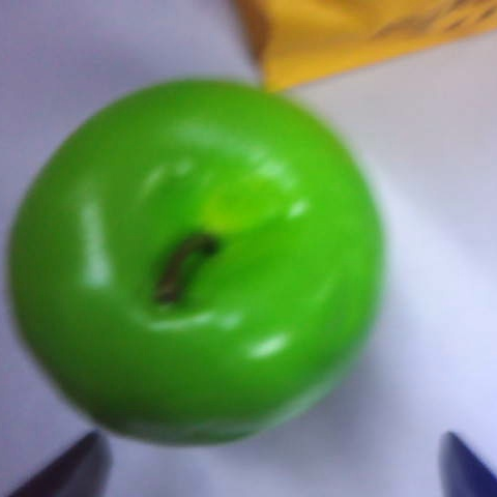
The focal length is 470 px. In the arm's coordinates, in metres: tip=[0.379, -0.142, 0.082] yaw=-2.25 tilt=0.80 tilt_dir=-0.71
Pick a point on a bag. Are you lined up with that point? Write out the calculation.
Bag: at (391, 31)
Where the gripper would land if lowered straight down: (271, 438)
Offset right in the image: about 0.031 m
Offset up in the image: about 0.120 m
Image right, in the arm's axes = (cos(yaw), sin(yaw)) = (cos(-2.25), sin(-2.25)) = (-0.628, -0.778)
Image up, in the arm's axes = (-sin(yaw), cos(yaw)) = (0.778, -0.628)
Move = offset right * image right + offset up * image up = 0.031 * (-0.628, -0.778) + 0.120 * (0.778, -0.628) = (0.074, -0.099) m
Target = tip + move = (0.379, -0.142) + (0.074, -0.099) = (0.453, -0.241) m
Length of the move = sqrt(0.074^2 + (-0.099)^2) = 0.124 m
Lined up (within 0.02 m)? 0.124 >= 0.02, so no
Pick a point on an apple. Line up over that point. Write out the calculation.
Apple: at (196, 260)
Where the gripper would land if lowered straight down: (271, 438)
Offset right in the image: about -0.016 m
Offset up in the image: about 0.032 m
Image right, in the arm's axes = (cos(yaw), sin(yaw)) = (cos(-2.25), sin(-2.25)) = (-0.628, -0.778)
Image up, in the arm's axes = (-sin(yaw), cos(yaw)) = (0.778, -0.628)
Move = offset right * image right + offset up * image up = -0.016 * (-0.628, -0.778) + 0.032 * (0.778, -0.628) = (0.035, -0.008) m
Target = tip + move = (0.379, -0.142) + (0.035, -0.008) = (0.414, -0.150) m
Length of the move = sqrt(0.035^2 + (-0.008)^2) = 0.036 m
Lined up to begin with (within 0.02 m)? 0.036 >= 0.02, so no
